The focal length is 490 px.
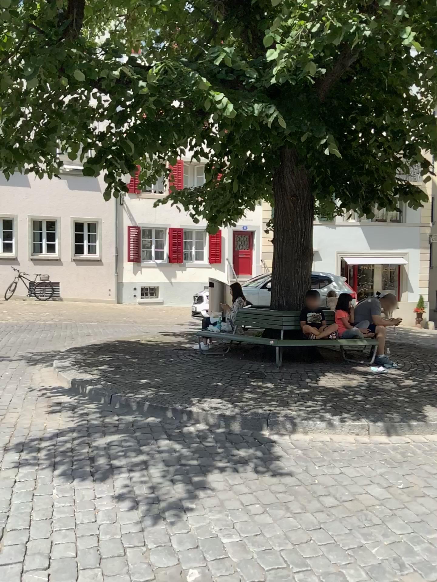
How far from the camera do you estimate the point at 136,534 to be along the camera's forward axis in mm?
2574

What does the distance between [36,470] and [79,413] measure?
3.90 feet

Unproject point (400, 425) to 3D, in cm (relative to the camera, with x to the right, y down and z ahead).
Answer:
(155, 116, 415)

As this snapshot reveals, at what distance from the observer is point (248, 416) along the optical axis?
14.7ft

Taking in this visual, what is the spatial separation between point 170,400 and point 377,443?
2059mm

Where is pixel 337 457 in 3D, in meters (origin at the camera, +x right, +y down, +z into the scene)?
(0.87, 1.24, 3.60)

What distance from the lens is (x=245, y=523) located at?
271 cm

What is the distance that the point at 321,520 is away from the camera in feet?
9.00

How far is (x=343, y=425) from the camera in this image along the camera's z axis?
13.9 feet

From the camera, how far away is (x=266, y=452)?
369 centimetres

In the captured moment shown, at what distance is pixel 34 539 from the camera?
2.52 m

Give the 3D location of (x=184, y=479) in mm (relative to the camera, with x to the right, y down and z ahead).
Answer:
(-232, 1260, 3211)

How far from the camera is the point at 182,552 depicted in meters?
2.43

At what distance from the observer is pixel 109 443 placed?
150 inches
